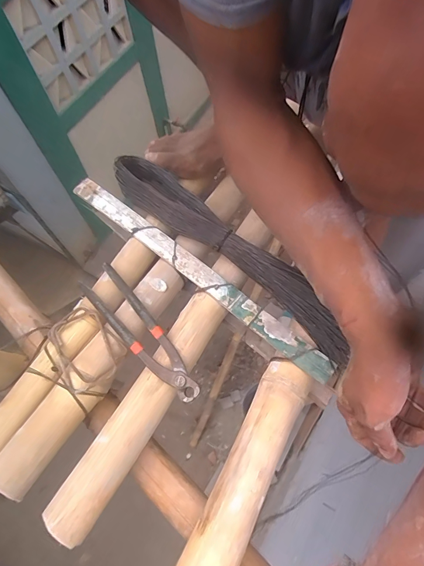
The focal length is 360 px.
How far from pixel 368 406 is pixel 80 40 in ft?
7.529

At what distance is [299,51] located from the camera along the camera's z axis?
11.87 inches

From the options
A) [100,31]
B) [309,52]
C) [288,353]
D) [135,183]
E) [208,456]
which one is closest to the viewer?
[309,52]

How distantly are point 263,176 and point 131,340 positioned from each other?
255 millimetres

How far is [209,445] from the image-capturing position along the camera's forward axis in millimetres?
2464

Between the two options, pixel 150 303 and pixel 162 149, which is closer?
pixel 150 303

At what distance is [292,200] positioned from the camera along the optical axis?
32.8 centimetres

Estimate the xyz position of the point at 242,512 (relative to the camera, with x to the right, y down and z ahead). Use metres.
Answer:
(0.033, 0.249, 0.386)

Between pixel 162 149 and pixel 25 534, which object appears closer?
pixel 162 149

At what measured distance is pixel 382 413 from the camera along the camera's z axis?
298 millimetres

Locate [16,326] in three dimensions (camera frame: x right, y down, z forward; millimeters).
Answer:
(-284, 63, 517)

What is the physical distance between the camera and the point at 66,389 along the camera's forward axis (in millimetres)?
425

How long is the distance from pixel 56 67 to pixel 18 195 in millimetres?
753

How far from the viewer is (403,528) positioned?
310mm

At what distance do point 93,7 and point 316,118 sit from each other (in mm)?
2008

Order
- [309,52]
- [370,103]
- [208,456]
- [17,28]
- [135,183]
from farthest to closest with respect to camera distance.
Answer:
[208,456]
[17,28]
[135,183]
[309,52]
[370,103]

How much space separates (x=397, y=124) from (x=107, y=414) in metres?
0.463

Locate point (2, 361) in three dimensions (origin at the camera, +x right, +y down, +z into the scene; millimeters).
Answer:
(-272, 101, 461)

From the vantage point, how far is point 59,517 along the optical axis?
14.80 inches

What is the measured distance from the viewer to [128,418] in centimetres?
42.2

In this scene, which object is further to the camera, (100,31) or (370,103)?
(100,31)

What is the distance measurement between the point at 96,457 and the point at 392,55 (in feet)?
1.445

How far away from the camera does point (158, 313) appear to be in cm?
50.0
